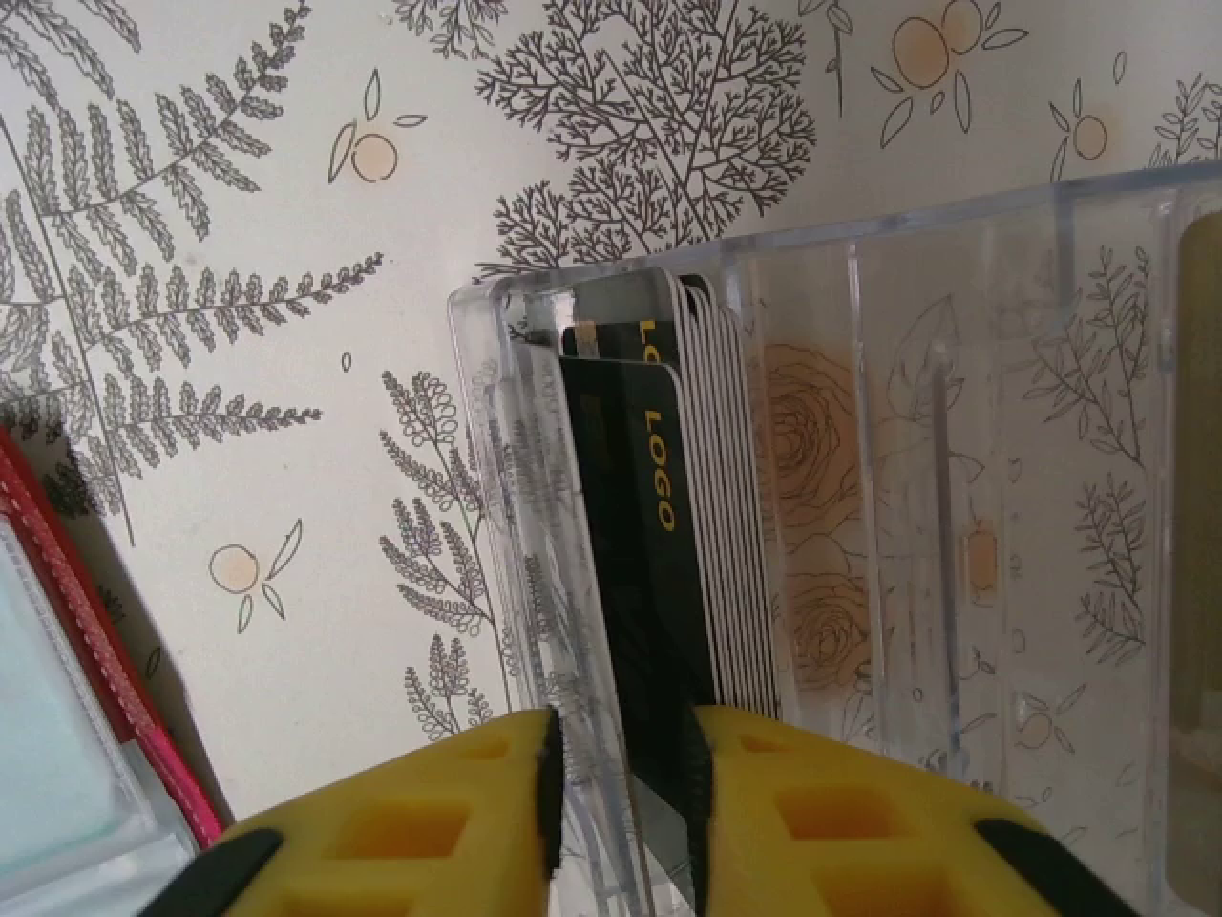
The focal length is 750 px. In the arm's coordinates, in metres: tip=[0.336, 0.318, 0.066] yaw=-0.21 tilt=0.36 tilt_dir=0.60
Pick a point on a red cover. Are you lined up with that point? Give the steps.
Red cover: pixel (52, 554)
Spot straight below the gripper: (609, 709)
Gap right in the picture: about -0.080 m
Gap up in the picture: about 0.018 m
Picture right, in the arm's axes = (cos(yaw), sin(yaw)) = (cos(-0.21), sin(-0.21)) = (0.978, -0.208)
Picture up, in the arm's axes = (-sin(yaw), cos(yaw)) = (0.208, 0.978)
Move = gap right * picture right + gap up * picture up = -0.080 * (0.978, -0.208) + 0.018 * (0.208, 0.978) = (-0.074, 0.034) m
Goal = tip + move = (0.336, 0.318) + (-0.074, 0.034) = (0.262, 0.352) m
Distance to move = sqrt((-0.074)^2 + 0.034^2) = 0.081 m
Lined up (within 0.02 m)? 0.081 >= 0.02, so no
